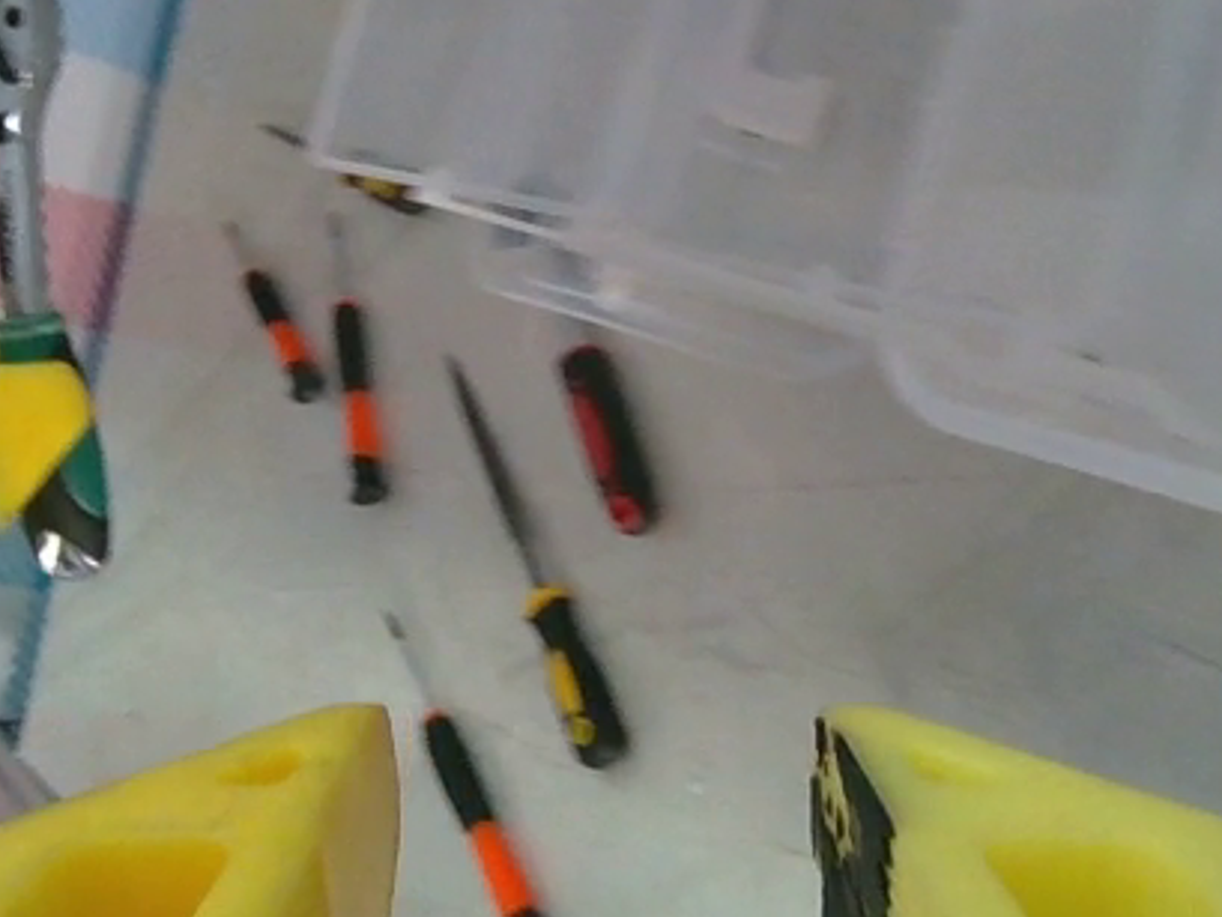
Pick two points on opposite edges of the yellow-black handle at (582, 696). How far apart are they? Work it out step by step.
Physical size ≈ 6.0 cm
Opposite edges: (539, 589), (609, 763)
Size in the image = √((609 − 539)² + (763 − 589)²) = 188 px
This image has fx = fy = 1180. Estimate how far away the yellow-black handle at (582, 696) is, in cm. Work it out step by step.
Depth = focal length × physical size / size in the image = 1180 × 6.0 / 188 = 37.7 cm
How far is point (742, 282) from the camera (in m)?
0.368
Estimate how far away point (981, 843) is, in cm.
6.8
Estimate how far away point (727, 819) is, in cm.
33.3
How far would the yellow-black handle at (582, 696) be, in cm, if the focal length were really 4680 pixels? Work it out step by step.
Depth = focal length × physical size / size in the image = 4680 × 6.0 / 188 = 149.4 cm
